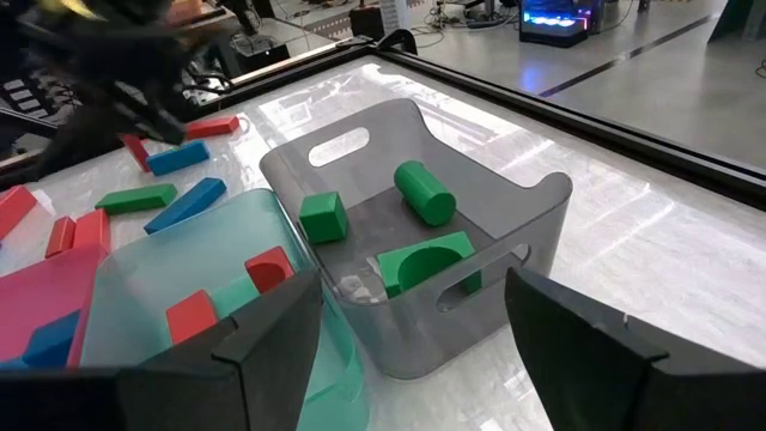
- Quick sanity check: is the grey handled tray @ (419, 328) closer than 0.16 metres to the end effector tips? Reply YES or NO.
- YES
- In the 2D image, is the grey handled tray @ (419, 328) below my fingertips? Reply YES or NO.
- YES
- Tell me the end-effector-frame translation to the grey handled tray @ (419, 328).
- right by 0.008 metres, down by 0.064 metres and forward by 0.063 metres
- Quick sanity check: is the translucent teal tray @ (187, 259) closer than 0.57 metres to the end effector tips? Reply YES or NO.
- YES
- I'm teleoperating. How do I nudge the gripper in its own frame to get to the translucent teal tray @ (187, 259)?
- left by 0.156 metres, down by 0.078 metres and forward by 0.164 metres
